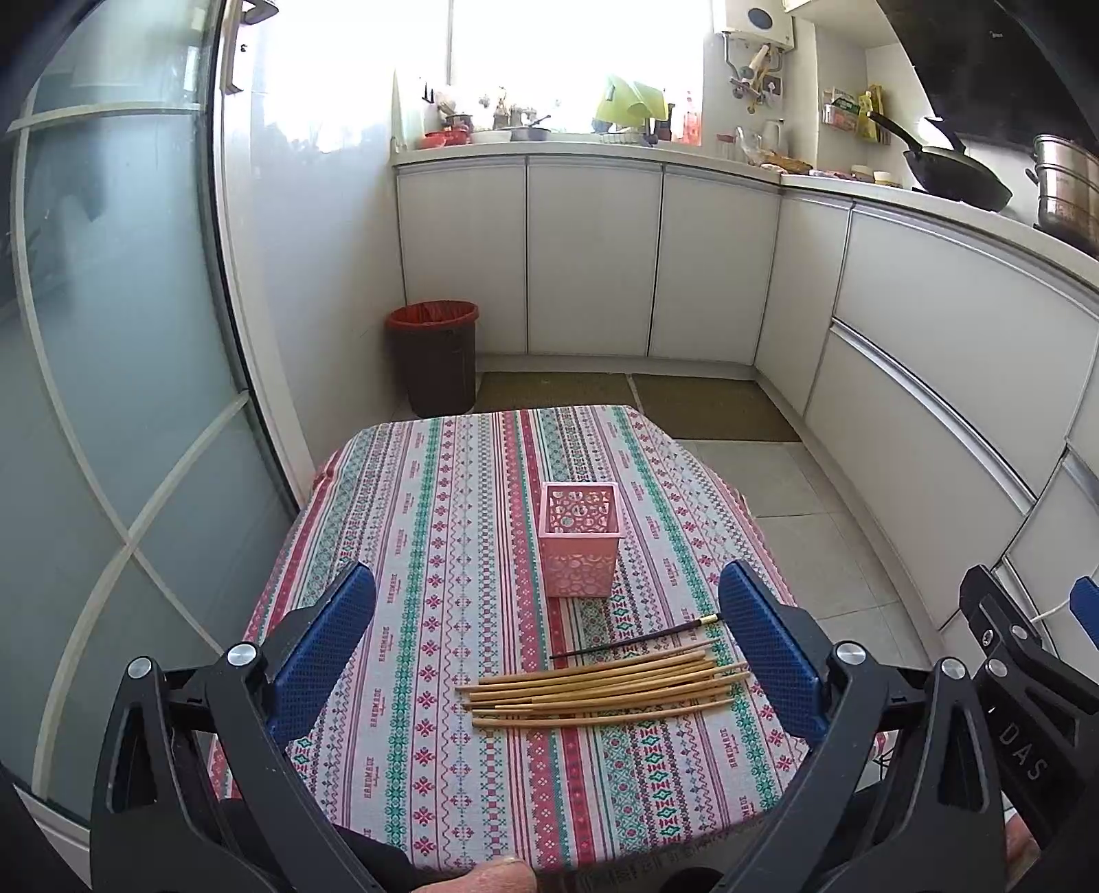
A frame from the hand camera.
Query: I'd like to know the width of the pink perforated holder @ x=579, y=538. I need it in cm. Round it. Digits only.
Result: 7
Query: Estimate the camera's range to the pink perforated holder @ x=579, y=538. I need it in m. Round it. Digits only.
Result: 0.37
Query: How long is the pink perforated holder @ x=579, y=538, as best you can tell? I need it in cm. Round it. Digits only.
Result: 12
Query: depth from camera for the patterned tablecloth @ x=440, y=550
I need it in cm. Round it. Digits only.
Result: 48
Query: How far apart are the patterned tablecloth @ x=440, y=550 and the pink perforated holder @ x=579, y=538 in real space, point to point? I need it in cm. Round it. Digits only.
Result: 19
